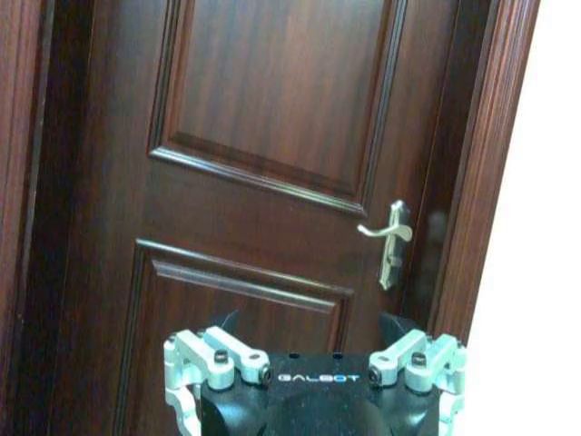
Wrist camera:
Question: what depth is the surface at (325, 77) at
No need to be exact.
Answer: 0.58 metres from the camera.

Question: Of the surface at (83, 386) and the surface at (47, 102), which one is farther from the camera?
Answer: That would be the surface at (83, 386).

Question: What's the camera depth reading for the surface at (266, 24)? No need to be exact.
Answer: I'd say 0.56 metres.

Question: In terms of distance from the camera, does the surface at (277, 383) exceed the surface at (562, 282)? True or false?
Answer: False

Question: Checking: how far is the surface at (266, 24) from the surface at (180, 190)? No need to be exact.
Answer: It's about 0.29 metres.

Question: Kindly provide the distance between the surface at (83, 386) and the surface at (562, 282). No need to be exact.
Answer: Best guess: 0.96 metres.

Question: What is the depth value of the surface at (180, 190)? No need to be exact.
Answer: Approximately 0.57 metres.

